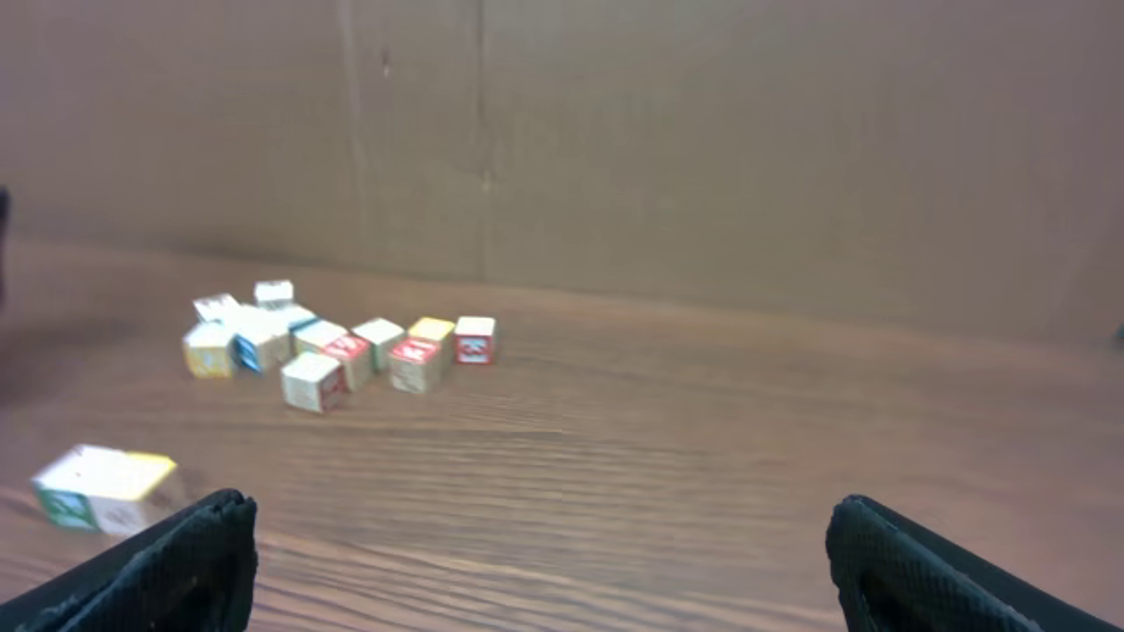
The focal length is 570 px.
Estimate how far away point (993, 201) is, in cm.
53.5
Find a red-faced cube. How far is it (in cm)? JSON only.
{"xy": [475, 332], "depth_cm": 47.3}
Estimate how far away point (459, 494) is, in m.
0.348
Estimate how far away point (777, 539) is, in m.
0.326
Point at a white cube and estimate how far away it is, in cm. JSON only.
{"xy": [111, 490], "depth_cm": 29.8}
